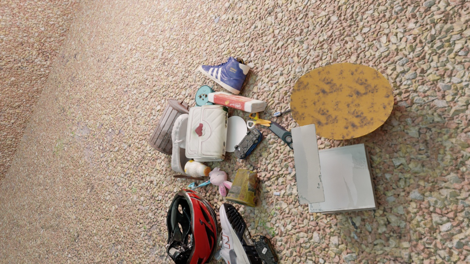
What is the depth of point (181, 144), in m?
1.256
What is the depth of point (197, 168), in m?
1.233
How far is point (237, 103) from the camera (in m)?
1.189
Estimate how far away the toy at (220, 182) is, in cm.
119.2
